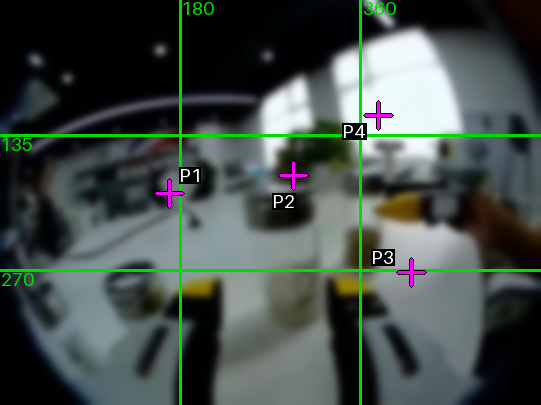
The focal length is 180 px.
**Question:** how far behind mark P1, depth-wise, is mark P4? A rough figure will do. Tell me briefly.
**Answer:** Roughly 33 in farther from the camera.

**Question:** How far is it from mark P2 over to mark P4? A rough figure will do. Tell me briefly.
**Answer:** Just about 70 in.

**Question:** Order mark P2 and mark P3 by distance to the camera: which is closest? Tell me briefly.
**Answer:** Mark P3, I think.

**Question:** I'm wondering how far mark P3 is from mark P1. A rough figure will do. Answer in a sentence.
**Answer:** It comes to 49 in.

